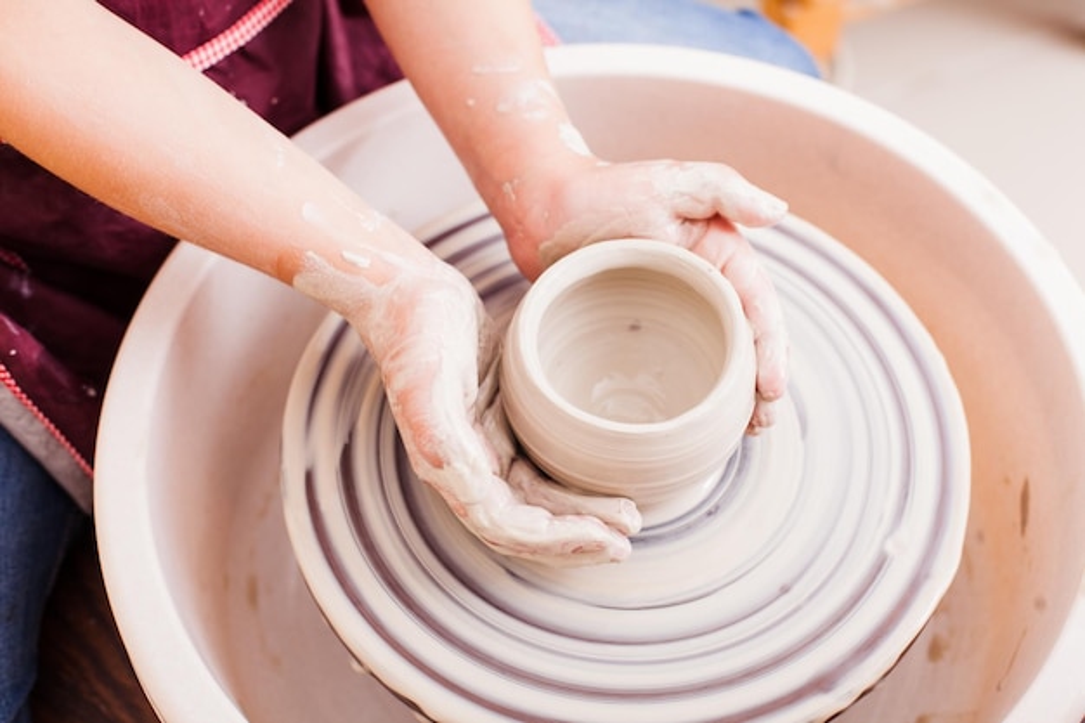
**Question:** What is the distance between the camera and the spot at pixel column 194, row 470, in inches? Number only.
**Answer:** 29.4

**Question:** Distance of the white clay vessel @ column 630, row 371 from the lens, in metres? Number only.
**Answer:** 0.713

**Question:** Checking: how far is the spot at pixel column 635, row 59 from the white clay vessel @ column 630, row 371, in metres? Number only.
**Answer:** 0.185

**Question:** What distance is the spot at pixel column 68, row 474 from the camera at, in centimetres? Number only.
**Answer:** 81.2

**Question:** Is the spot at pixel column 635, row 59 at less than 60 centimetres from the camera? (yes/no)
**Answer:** No

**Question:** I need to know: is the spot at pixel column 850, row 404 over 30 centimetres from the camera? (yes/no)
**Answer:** Yes

